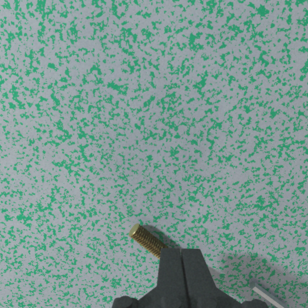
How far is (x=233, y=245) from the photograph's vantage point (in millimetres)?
139

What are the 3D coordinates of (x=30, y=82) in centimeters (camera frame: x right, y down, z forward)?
(-5.5, -3.2, 11.4)

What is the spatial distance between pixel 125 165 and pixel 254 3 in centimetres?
8.9

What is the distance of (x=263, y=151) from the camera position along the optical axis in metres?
0.125

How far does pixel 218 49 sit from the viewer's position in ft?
0.365

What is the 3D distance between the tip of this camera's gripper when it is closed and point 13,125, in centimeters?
10.0

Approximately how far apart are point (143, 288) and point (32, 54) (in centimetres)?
13.4

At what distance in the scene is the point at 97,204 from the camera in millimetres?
132

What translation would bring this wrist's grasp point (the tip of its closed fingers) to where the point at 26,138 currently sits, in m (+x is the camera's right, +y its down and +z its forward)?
(-0.072, -0.058, 0.007)

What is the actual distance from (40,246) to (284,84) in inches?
5.74

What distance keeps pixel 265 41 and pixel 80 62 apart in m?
0.080

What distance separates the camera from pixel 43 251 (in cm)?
13.9

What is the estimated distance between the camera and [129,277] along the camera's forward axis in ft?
0.475

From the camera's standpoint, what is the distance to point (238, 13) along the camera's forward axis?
108mm

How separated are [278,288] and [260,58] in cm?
12.5

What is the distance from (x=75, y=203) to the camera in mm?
131

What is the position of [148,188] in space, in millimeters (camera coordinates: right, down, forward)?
(-3, 18, 130)

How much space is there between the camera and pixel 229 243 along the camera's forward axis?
0.139 metres

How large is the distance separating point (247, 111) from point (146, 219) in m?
0.073

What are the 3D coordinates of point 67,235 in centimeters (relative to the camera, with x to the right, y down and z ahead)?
(-4.6, 4.3, 13.7)
